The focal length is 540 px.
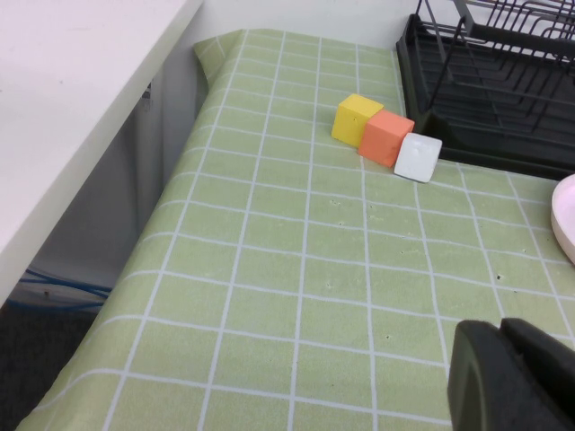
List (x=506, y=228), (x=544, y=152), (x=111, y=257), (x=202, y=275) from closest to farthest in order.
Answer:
(x=202, y=275) < (x=506, y=228) < (x=544, y=152) < (x=111, y=257)

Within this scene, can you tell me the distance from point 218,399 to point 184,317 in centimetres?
6.2

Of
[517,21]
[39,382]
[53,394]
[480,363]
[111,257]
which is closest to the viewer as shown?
[480,363]

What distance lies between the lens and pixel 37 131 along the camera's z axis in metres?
0.44

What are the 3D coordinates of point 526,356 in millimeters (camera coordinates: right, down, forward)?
(41, 23, 94)

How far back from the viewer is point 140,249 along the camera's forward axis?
396 millimetres

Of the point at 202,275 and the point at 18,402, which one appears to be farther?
the point at 18,402

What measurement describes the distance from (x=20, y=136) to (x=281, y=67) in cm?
31.9

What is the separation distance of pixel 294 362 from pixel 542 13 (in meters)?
0.61

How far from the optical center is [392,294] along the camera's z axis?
1.271ft

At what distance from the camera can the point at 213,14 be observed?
2.440 ft

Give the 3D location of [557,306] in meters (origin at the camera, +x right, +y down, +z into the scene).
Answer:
(0.201, 0.061, 0.403)

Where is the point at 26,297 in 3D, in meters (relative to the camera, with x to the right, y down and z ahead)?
(-0.490, 0.142, 1.040)

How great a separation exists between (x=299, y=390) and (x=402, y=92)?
431 mm

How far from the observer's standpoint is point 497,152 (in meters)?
0.53

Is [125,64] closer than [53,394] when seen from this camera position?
No

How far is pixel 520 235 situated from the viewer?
462 mm

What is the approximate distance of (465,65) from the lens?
711 millimetres

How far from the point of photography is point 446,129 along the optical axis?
523 mm

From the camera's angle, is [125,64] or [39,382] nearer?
[125,64]

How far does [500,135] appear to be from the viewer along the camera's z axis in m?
0.54

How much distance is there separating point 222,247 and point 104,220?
0.54 meters

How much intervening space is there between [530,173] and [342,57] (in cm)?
28.0
